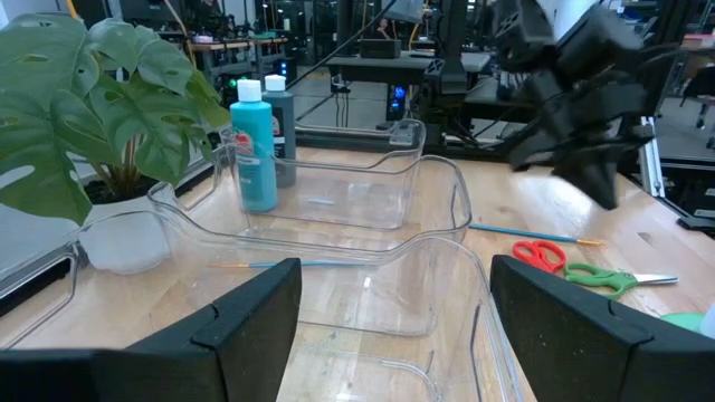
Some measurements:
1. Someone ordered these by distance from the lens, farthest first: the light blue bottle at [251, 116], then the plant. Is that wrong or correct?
correct
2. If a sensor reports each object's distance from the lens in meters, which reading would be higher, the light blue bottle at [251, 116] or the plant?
the light blue bottle
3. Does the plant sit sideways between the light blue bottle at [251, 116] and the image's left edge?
yes
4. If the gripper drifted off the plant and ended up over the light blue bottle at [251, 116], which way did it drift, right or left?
right
